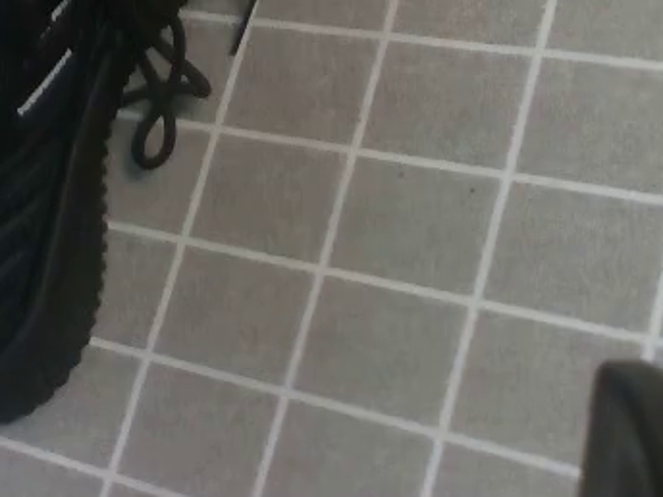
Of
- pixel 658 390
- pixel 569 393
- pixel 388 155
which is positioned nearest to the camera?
pixel 658 390

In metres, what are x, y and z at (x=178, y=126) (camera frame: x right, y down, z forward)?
(-0.051, -0.041, 0.387)

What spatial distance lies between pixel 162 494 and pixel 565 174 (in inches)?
6.06

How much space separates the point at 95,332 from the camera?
0.375m

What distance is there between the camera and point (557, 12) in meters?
0.359

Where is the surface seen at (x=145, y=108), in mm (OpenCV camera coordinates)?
(-64, -48, 392)

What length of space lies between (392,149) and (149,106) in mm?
88

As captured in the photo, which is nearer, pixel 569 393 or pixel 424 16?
pixel 569 393

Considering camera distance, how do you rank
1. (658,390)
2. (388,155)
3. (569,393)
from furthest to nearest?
(388,155) → (569,393) → (658,390)

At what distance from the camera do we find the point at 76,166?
360 millimetres

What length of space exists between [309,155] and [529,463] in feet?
0.380

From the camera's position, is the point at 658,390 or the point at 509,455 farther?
the point at 509,455

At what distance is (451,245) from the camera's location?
0.349 metres

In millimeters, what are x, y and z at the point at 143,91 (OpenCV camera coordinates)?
(-64, -54, 392)

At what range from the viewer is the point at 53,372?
0.363 meters

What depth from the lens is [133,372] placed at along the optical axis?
367 mm

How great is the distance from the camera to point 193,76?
1.276 feet

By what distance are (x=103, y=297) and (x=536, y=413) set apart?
143 mm

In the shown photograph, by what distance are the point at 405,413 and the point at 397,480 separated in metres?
0.019

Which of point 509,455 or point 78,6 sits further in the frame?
point 78,6

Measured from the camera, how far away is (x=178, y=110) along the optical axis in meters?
0.388

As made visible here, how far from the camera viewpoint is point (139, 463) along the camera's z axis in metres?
0.358

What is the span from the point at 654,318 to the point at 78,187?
17.5cm
